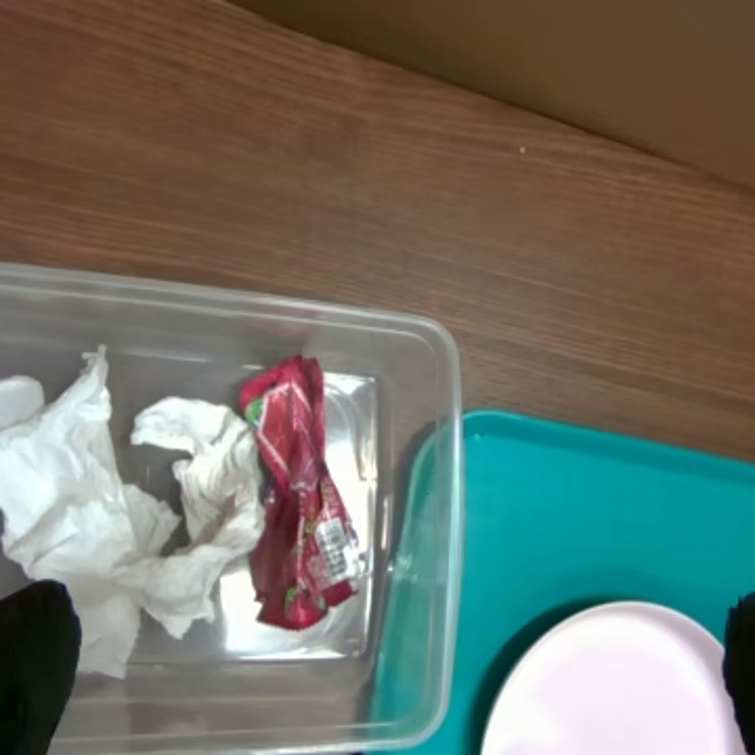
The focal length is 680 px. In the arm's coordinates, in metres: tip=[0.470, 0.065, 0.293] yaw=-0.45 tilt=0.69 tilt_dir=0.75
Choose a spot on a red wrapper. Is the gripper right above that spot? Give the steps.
Red wrapper: at (307, 554)
Going straight down, the gripper lands at: (257, 533)
Error right in the image ~ 0.025 m
Error up in the image ~ -0.011 m
Image right, in the arm's axes = (cos(yaw), sin(yaw)) = (cos(-0.45), sin(-0.45)) = (0.900, -0.435)
Image up, in the arm's axes = (-sin(yaw), cos(yaw)) = (0.435, 0.900)
Move = error right * image right + error up * image up = 0.025 * (0.900, -0.435) + (-0.011) * (0.435, 0.900) = (0.018, -0.021) m
Target = tip + move = (0.470, 0.065) + (0.018, -0.021) = (0.488, 0.044) m
Length of the move = sqrt(0.018**2 + (-0.021)**2) = 0.028 m
Lined up (within 0.02 m)? 0.028 >= 0.02, so no
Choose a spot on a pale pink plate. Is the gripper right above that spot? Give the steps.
Pale pink plate: at (615, 684)
Going straight down, the gripper lands at: (257, 533)
Error right in the image ~ 0.222 m
Error up in the image ~ -0.094 m
Image right, in the arm's axes = (cos(yaw), sin(yaw)) = (cos(-0.45), sin(-0.45)) = (0.900, -0.435)
Image up, in the arm's axes = (-sin(yaw), cos(yaw)) = (0.435, 0.900)
Move = error right * image right + error up * image up = 0.222 * (0.900, -0.435) + (-0.094) * (0.435, 0.900) = (0.159, -0.181) m
Target = tip + move = (0.470, 0.065) + (0.159, -0.181) = (0.629, -0.116) m
Length of the move = sqrt(0.159**2 + (-0.181)**2) = 0.241 m
Lined up (within 0.02 m)? 0.241 >= 0.02, so no
